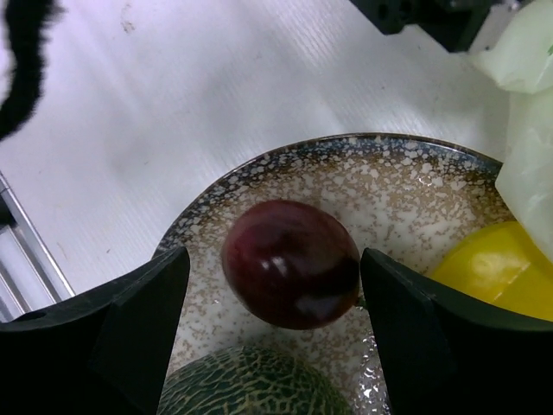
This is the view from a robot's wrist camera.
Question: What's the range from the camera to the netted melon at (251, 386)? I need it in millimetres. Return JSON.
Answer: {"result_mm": 128}

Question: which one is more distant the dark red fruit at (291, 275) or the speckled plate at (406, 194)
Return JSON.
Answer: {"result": "speckled plate"}

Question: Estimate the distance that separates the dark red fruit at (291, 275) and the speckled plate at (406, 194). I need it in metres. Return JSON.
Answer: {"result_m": 0.077}

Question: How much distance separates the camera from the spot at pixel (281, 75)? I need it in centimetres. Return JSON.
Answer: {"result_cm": 18.7}

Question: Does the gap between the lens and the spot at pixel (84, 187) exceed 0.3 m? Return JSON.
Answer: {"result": false}

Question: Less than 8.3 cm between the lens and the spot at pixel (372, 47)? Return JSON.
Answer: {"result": false}

